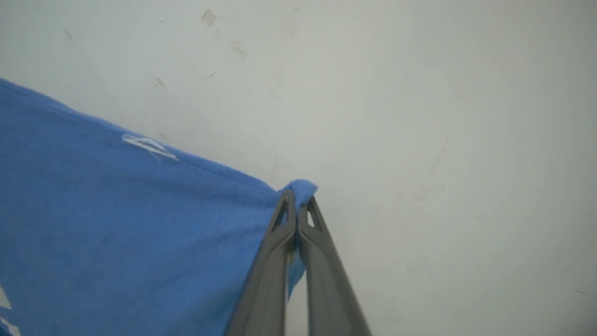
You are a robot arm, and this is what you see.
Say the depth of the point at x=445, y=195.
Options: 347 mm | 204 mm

347 mm

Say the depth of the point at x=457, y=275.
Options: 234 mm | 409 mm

409 mm

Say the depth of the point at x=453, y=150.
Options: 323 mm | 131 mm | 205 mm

323 mm

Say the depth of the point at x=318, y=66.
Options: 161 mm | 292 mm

292 mm

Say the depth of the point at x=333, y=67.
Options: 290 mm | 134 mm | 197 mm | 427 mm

290 mm

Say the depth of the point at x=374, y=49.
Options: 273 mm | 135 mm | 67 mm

273 mm

